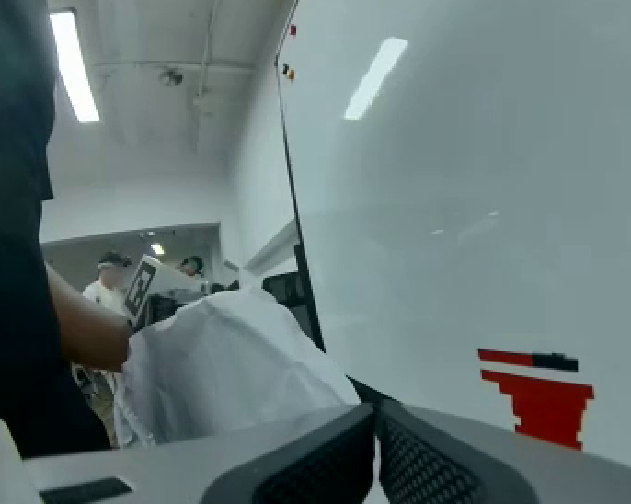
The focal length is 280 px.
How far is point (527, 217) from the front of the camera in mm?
175

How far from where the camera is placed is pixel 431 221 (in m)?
0.281

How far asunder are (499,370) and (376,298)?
22.1 cm

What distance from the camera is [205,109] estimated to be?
106.02 inches

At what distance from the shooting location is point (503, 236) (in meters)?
0.198

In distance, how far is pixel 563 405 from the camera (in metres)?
0.148

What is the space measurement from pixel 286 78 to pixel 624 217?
79.0cm

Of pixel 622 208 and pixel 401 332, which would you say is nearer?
pixel 622 208

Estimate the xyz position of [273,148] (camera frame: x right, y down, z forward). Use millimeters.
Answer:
(-322, -751, 2016)

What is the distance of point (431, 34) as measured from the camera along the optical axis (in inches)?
9.21

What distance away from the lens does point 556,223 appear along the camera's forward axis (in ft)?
0.498

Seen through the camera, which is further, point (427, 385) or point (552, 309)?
point (427, 385)

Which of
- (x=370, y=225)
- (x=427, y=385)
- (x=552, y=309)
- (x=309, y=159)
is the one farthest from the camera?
(x=309, y=159)

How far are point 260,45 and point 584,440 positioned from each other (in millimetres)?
2730

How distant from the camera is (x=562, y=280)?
0.496 ft

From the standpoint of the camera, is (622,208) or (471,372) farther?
(471,372)

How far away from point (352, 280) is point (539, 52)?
0.407m

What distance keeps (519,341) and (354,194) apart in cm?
32.0

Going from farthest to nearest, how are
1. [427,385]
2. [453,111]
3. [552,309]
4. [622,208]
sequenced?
[427,385], [453,111], [552,309], [622,208]

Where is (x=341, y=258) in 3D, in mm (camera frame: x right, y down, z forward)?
(46, 12, 509)

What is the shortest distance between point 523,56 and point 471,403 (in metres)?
0.344

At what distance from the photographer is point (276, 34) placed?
1.776 meters

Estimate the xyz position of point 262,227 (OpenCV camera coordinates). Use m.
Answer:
(-0.464, -0.215, 2.461)
